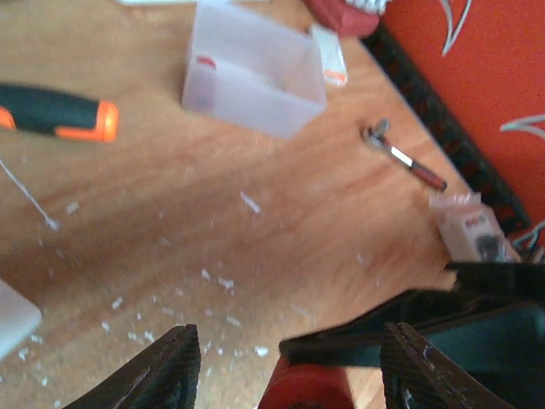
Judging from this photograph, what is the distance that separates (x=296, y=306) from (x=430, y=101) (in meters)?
0.477

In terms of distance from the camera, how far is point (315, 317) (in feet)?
1.120

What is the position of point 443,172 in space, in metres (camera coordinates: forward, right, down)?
(0.565, 0.275, -0.052)

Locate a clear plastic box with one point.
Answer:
[252,73]

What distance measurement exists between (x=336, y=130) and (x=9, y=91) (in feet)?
1.166

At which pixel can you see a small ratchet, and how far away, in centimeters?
(404, 157), 50.9 centimeters

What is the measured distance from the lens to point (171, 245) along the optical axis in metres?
0.311

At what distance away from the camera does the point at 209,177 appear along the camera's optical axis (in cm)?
36.0

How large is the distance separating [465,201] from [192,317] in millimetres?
409

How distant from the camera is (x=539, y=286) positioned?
0.126 meters

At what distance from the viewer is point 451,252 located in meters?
0.473

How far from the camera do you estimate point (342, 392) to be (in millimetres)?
97

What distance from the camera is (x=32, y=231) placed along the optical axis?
0.269 metres

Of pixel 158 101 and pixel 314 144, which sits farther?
pixel 314 144

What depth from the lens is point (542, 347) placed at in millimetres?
102

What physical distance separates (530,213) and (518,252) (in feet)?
0.243

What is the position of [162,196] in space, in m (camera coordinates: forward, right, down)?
(0.329, -0.100, -0.007)

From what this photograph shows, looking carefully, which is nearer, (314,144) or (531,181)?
(314,144)

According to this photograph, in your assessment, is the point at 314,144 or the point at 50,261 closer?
the point at 50,261
